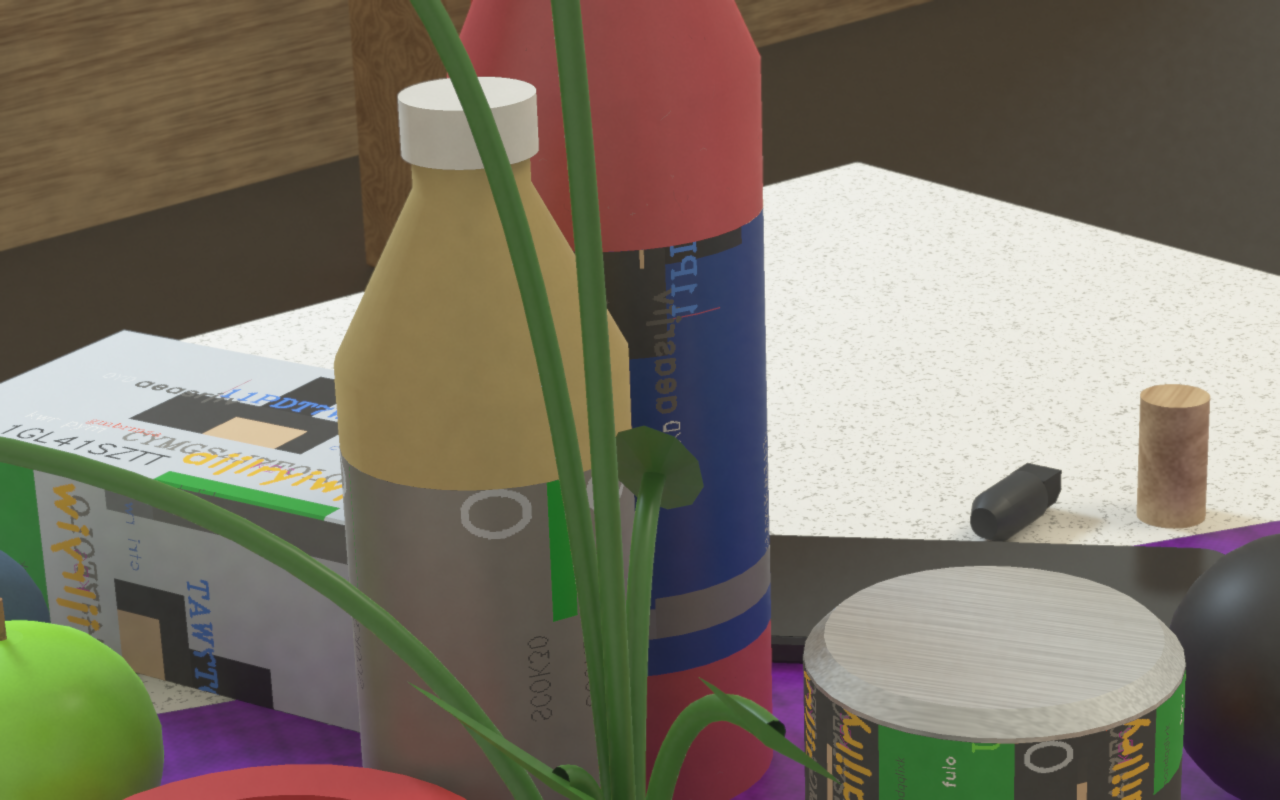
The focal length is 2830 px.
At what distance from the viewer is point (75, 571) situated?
31.60 inches

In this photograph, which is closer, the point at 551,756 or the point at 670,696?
the point at 551,756

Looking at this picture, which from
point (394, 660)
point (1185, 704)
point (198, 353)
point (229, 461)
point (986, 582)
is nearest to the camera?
point (986, 582)

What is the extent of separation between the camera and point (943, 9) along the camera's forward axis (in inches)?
191.39

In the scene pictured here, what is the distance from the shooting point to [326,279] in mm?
3525

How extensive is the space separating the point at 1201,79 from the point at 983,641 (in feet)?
12.828

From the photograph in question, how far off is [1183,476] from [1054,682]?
354 millimetres

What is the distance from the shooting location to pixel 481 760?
632 millimetres

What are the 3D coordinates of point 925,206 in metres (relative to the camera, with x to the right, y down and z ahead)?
(0.123, -0.083, 1.219)

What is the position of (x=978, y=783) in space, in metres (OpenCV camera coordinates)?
(0.063, 0.071, 0.522)

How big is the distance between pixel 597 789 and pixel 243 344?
0.654m

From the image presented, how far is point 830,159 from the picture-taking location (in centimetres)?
397.6

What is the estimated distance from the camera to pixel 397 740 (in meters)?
0.640

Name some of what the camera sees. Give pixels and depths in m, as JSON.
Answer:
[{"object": "plug", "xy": [1015, 502], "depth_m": 0.867}, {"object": "cylinder", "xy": [1173, 456], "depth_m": 0.870}]

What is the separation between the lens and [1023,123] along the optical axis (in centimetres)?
412.6

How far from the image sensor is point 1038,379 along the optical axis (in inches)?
39.74

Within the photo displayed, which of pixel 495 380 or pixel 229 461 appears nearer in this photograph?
pixel 495 380

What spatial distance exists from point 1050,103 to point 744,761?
11.802 feet
